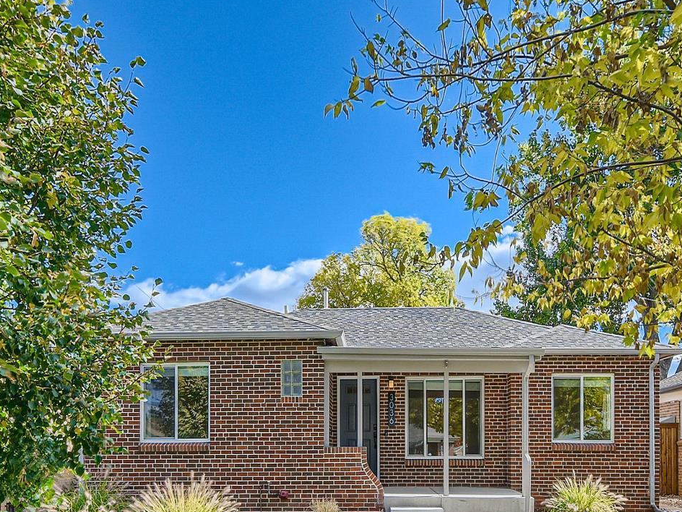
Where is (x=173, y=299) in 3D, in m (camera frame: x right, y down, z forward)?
(-4.09, 1.10, 17.15)

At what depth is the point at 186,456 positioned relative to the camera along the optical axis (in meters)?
13.3

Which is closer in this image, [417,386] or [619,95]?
[619,95]

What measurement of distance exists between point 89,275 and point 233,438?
896 cm

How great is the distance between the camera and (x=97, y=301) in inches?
207

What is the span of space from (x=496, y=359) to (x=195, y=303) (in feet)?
22.6

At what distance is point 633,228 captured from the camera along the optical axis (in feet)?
19.9

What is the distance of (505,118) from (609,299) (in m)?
2.40

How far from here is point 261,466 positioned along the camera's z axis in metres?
13.1

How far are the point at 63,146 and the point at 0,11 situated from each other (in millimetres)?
1042

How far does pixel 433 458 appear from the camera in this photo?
15696 millimetres

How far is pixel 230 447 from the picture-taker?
13.3 metres

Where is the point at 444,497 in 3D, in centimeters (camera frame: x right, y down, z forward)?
(206, 478, 1332)

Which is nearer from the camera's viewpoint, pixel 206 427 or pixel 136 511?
pixel 136 511

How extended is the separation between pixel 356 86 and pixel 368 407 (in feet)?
40.1

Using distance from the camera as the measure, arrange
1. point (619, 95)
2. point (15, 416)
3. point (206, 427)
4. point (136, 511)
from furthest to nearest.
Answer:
point (206, 427) → point (136, 511) → point (619, 95) → point (15, 416)

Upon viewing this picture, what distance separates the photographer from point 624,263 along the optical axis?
570cm

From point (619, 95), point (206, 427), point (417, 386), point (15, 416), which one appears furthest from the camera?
point (417, 386)

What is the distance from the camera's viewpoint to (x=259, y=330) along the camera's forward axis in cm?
1337

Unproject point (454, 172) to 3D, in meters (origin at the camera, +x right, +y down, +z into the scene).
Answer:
(0.98, -0.71, 6.02)

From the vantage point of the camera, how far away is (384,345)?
48.0ft

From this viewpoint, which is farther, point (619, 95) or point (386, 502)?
point (386, 502)

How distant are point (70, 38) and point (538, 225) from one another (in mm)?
3680
